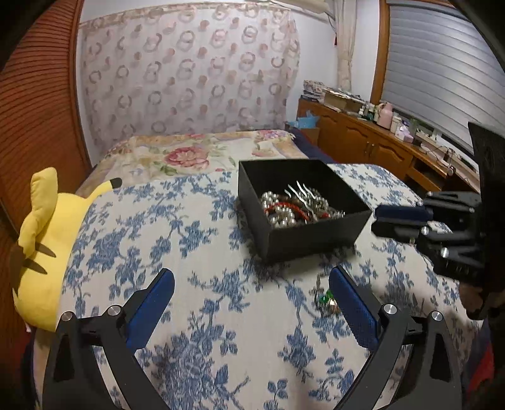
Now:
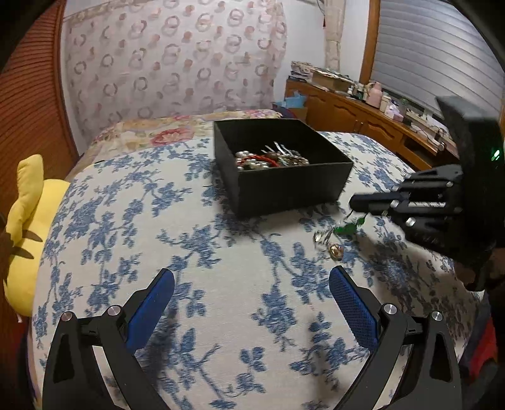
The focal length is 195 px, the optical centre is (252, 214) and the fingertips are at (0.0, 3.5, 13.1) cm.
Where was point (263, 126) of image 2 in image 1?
[285, 166]
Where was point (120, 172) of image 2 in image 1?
[142, 203]
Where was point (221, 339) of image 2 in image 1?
[250, 373]
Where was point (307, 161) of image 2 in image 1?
[326, 202]
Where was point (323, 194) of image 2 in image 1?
[340, 238]
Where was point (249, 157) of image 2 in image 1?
[274, 203]
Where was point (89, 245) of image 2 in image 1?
[116, 280]
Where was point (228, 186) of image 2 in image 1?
[253, 229]
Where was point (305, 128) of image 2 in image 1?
[326, 168]
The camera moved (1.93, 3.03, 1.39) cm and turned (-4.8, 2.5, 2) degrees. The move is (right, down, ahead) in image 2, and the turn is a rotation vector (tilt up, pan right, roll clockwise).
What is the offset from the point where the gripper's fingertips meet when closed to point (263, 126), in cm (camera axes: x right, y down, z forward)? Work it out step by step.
Match in image 1: (285, 166)
Lens distortion: too large to triangulate
Estimated depth ≈ 25.0 cm
Right of the camera ≈ 1.5 cm
Down from the camera ≈ -12.2 cm
Offset = (right, down, depth) − fingertips = (1.5, -12.2, 25.0) − (0.0, 3.5, 13.1) = (1.5, -15.7, 11.9) cm
Between the fingers? no
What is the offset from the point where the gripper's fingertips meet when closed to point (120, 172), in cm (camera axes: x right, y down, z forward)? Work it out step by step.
Match in image 1: (142, 203)
Lens distortion: too large to triangulate
Estimated depth ≈ 23.6 cm
Right of the camera ≈ -19.6 cm
Down from the camera ≈ -6.3 cm
Offset = (right, down, depth) − fingertips = (-19.6, -6.3, 23.6) − (0.0, 3.5, 13.1) = (-19.6, -9.8, 10.5) cm
Between the fingers? no
